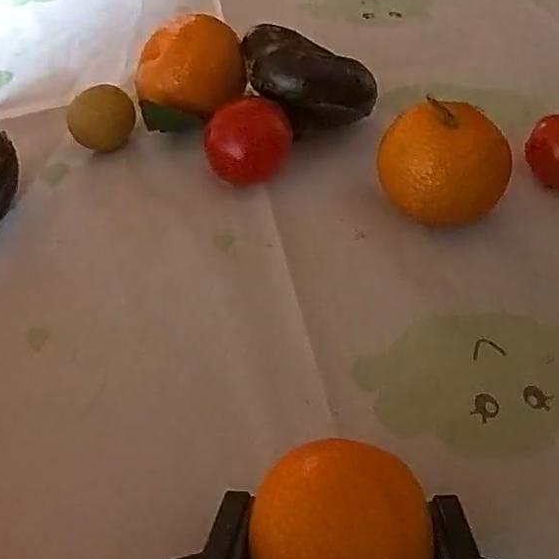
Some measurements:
- From the camera's view, to catch the stemmed orange at (444, 162) before it topples sideways into the dark avocado at (309, 78), put the support on its left or right side?
= left
- The small green fruit at (102, 118) should sit in the middle of the final image. Adding canvas is not allowed, only trimming: which side, right or left?
= right
- In OpenGL-style texture coordinates with v = 0 at the bottom of the image, which has the greater v, the stemmed orange at (444, 162) or the dark avocado at (309, 78)?
= the dark avocado
